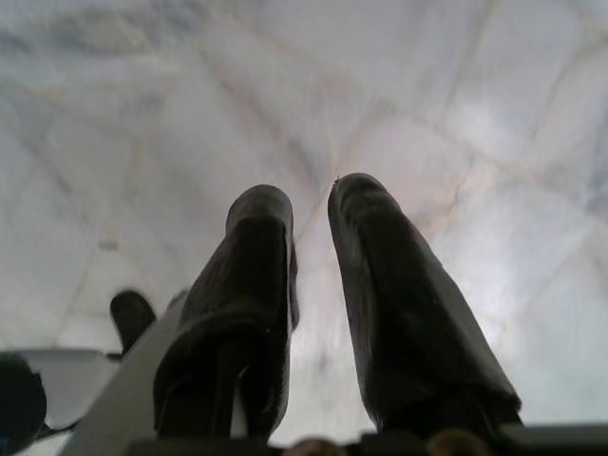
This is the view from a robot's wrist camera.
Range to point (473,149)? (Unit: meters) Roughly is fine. 0.61 meters
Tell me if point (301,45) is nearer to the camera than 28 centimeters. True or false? false
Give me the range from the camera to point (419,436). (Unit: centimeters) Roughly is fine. 7 centimeters
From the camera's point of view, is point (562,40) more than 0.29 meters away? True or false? true
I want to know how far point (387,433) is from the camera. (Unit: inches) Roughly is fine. 3 inches
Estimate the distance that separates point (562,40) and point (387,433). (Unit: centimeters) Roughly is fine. 73 centimeters
